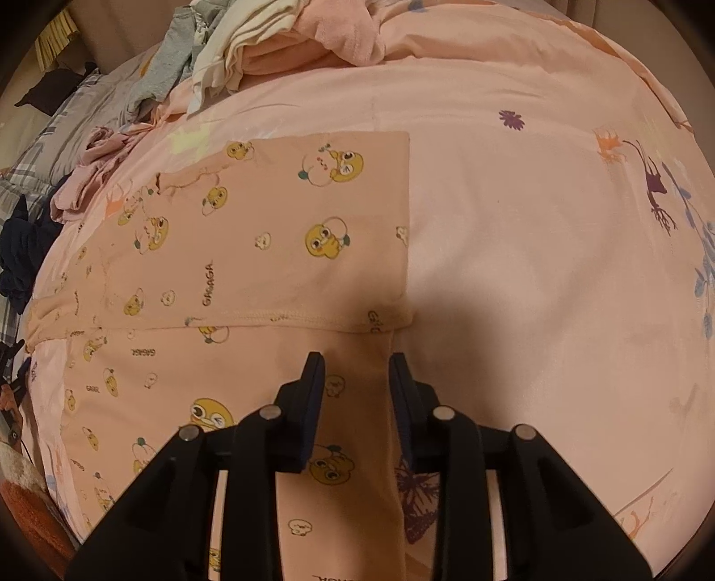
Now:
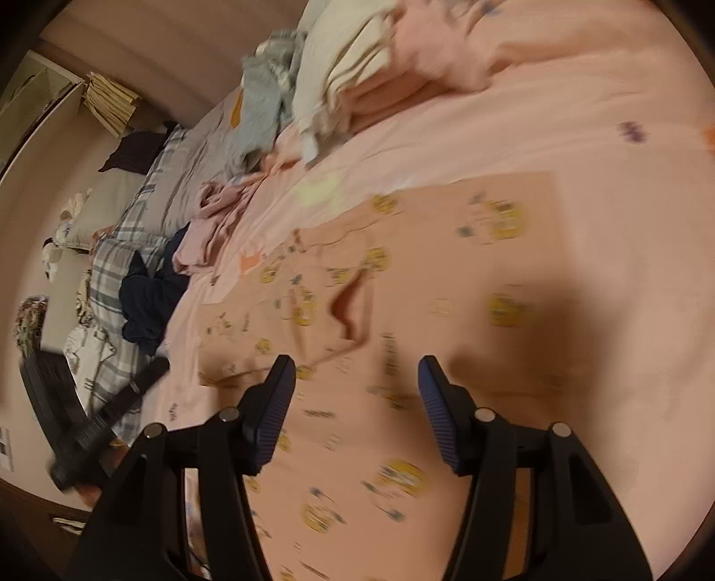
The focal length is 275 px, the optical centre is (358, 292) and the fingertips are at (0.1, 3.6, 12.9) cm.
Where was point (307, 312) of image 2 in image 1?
[147, 251]
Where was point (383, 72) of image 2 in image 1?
[283, 35]
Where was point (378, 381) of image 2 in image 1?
[195, 312]
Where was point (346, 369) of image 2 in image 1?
[169, 302]
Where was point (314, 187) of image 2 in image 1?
[187, 136]
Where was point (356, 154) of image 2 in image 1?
[233, 108]
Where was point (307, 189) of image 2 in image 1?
[180, 137]
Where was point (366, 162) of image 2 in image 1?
[239, 116]
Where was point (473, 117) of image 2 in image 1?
[351, 85]
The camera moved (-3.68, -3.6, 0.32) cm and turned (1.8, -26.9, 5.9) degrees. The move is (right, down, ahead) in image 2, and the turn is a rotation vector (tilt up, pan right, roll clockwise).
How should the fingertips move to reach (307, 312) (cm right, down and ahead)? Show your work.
In image 1: (147, 251)
Lens distortion: too large to triangulate
Depth ≈ 25.5 cm
Right of the camera = (x - centre x) * depth / focal length = (307 - 358) * 25.5 / 275 = -4.7 cm
Down from the camera = (y - centre y) * depth / focal length = (312 - 292) * 25.5 / 275 = 1.9 cm
Offset = (right, down, depth) - fingertips = (-4.7, 1.9, 25.5) - (0.1, 3.6, 12.9) = (-4.8, -1.7, 12.6) cm
Would closing now pinch that exact spot? no
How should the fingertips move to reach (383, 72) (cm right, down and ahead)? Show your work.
In image 1: (283, 35)
Lens distortion: too large to triangulate
Depth ≈ 20.6 cm
Right of the camera ≈ 2.4 cm
Down from the camera ≈ -21.7 cm
Offset = (right, down, depth) - fingertips = (2.4, -21.7, 20.6) - (0.1, 3.6, 12.9) = (2.3, -25.3, 7.7) cm
Would closing now pinch that exact spot? no
